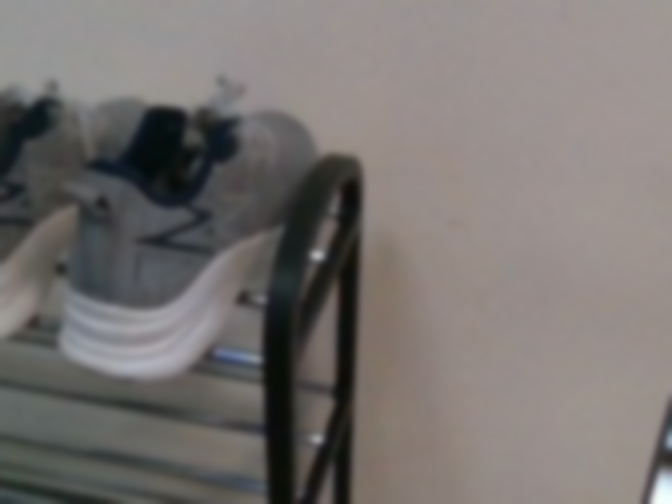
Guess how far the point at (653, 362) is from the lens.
71.5 cm.
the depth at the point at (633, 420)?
74.2 cm.
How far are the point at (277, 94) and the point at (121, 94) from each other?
11.1 cm.
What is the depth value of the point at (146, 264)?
51.5 cm.
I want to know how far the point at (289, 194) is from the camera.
55.3 cm.
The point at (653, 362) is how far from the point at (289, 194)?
31.7 cm.
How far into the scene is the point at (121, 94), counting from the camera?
68.4 cm.
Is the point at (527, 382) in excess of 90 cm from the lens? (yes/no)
No.
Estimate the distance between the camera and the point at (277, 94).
66.2 cm.
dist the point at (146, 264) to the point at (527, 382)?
34.0 cm.
